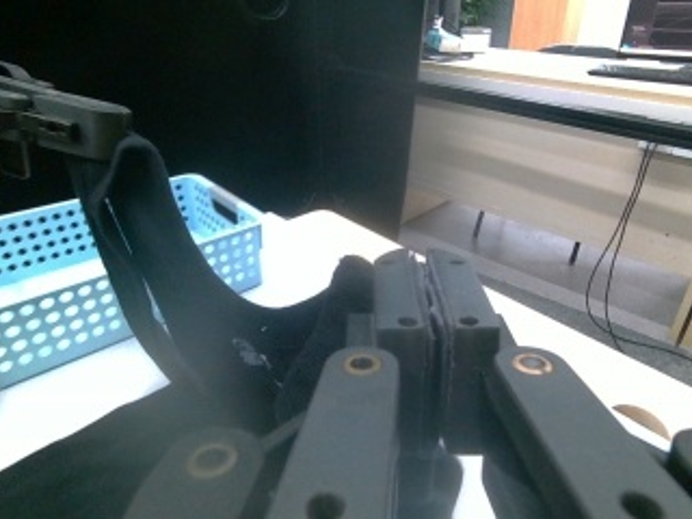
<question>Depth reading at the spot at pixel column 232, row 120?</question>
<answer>about 1.44 m</answer>
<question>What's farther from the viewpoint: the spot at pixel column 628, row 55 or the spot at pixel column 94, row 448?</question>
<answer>the spot at pixel column 628, row 55</answer>
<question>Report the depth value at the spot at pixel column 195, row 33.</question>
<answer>about 1.27 m</answer>
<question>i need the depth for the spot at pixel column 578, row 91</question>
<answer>about 1.28 m</answer>
